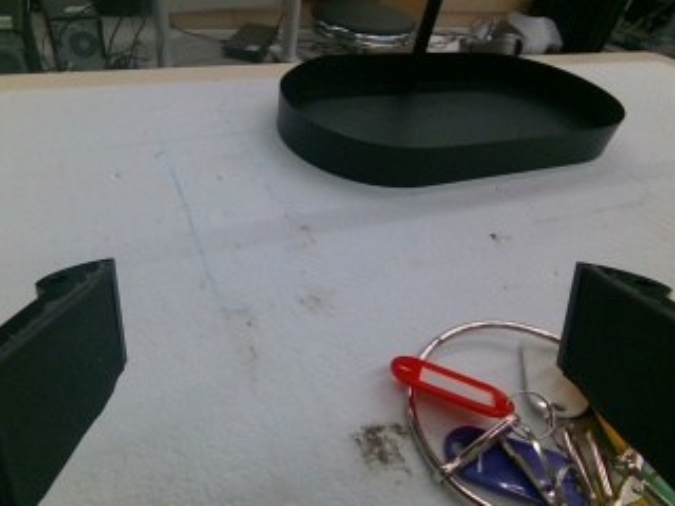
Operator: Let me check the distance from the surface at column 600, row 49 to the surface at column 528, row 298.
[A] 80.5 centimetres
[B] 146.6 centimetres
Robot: B
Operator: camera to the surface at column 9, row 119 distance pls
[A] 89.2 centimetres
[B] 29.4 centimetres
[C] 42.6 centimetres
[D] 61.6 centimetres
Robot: B
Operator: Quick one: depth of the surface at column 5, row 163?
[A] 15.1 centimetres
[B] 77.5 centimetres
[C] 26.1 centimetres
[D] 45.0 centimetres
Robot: C
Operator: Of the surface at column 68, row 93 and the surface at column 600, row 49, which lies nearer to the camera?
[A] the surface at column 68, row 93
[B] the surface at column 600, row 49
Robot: A
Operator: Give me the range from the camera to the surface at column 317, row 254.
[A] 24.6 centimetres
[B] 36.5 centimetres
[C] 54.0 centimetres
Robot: A
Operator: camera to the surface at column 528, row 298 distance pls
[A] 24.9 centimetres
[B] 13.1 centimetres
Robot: A
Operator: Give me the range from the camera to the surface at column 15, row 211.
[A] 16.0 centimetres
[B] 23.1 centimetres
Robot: B
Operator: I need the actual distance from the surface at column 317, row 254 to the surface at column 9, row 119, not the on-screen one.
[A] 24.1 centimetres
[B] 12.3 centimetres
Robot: A
